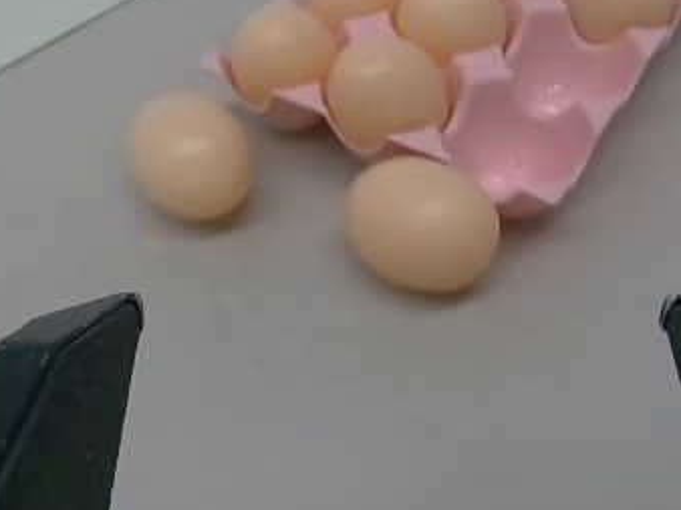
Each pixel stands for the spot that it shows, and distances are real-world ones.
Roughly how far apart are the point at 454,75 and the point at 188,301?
0.115m

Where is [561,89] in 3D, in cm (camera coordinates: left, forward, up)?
(-7.9, 28.7, 5.9)

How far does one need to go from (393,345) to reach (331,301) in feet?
0.079

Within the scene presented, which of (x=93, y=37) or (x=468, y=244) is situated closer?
(x=468, y=244)

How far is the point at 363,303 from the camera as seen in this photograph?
232 millimetres

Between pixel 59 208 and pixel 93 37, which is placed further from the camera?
pixel 93 37

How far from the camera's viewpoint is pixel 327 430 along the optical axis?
7.94 inches

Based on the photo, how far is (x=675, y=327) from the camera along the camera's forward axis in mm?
102

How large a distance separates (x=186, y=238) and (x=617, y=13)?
16.7 centimetres

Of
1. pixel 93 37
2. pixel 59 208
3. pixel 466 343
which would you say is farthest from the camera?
pixel 93 37

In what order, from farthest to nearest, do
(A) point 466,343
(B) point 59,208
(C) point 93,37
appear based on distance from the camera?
(C) point 93,37 → (B) point 59,208 → (A) point 466,343

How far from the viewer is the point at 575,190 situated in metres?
0.268

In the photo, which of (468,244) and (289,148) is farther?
(289,148)

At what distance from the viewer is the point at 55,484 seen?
0.233 feet

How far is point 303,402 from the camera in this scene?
0.208 meters

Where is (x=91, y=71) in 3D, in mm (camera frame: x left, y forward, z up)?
(99, 317, 73)

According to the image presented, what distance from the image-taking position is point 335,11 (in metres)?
0.288

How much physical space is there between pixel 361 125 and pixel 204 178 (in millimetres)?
51

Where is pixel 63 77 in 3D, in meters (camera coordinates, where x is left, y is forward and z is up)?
(0.110, 0.315, 0.071)

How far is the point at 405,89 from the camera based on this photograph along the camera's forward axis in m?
0.246

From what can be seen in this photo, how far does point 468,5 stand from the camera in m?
0.270
